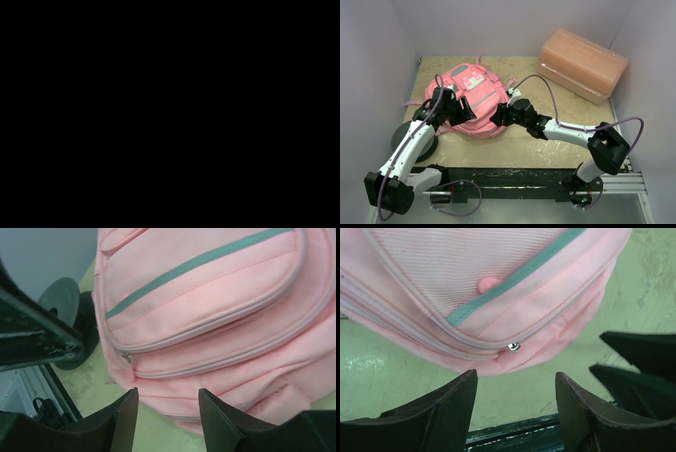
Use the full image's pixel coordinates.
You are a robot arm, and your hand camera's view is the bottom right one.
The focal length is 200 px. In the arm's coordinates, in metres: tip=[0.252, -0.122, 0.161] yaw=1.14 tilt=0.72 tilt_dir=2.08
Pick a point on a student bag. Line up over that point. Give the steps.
Student bag: at (465, 283)
Where the gripper would land: (489, 350)
Offset right in the image ≈ -0.025 m
Offset up in the image ≈ 0.063 m
Image right, in the arm's axes = (cos(yaw), sin(yaw)) = (cos(1.14), sin(1.14)) = (0.418, 0.909)
Image up, in the arm's axes = (-sin(yaw), cos(yaw)) = (-0.909, 0.418)
Move = offset right × image right + offset up × image up = -0.025 × (0.418, 0.909) + 0.063 × (-0.909, 0.418) = (-0.068, 0.004) m
New position = tip + move = (0.252, -0.122) + (-0.068, 0.004) = (0.184, -0.118) m
Distance to move = √((-0.068)² + 0.004²) = 0.068 m
Lined up already (within 0.02 m)? 0.068 ≥ 0.02, so no
